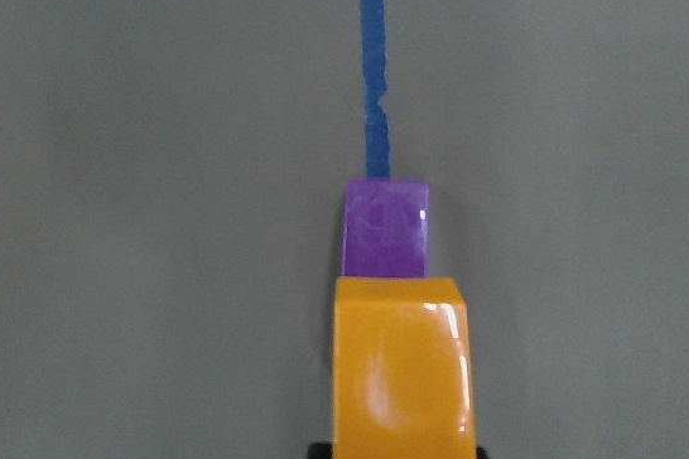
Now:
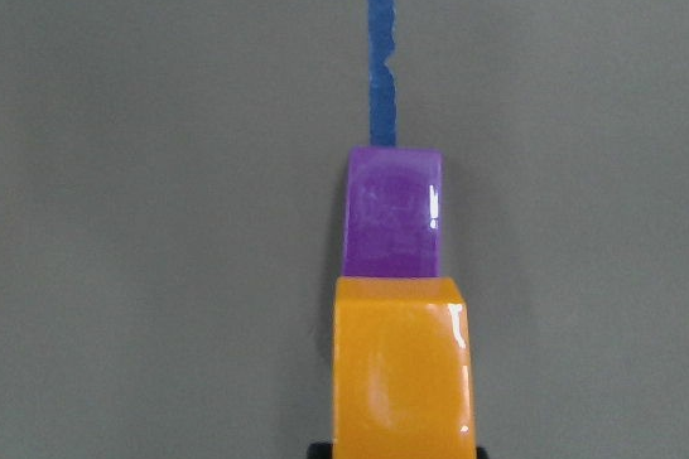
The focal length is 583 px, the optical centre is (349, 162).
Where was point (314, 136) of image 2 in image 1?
[316, 169]
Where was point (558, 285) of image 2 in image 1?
[540, 301]
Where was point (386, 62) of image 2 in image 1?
[379, 102]
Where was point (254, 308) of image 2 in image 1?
[265, 325]
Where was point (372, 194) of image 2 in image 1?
[367, 222]
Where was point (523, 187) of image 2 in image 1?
[505, 212]
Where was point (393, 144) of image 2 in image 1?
[386, 175]
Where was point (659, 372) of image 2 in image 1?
[636, 380]
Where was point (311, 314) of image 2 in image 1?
[316, 330]
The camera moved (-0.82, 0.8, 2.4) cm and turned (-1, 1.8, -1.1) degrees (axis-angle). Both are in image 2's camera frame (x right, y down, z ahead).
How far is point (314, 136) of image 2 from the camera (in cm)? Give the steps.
Match in image 1: (316, 169)
Lens distortion: small
Without the rotation = (316, 169) rotated by (1, -1.8, 1.1) degrees = (298, 158)
Parallax in y = 158 - 136 = 22 px
Pixels from centre = 158 - 162 = -4 px
Depth = (focal length · move down - pixels from centre · move ahead) / parallax = (583 · 0.8 - (-4) · 2.4) / 22 = (466.4 - (-9.6)) / 22 = 476 / 22 = 21.6 cm
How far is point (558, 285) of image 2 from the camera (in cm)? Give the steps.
Match in image 1: (540, 301)
Lens distortion: small
Without the rotation = (540, 301) rotated by (1, -1.8, 1.1) degrees = (517, 292)
Parallax in x = 517 - 558 = -41 px
Pixels from centre = 517 - 349 = 168 px
Depth = (focal length · move right - pixels from centre · move ahead) / parallax = (583 · (-0.82) - 168 · 2.4) / (-41) = (-478.06 - 403.2) / (-41) = -881.26 / (-41) = 21.5 cm
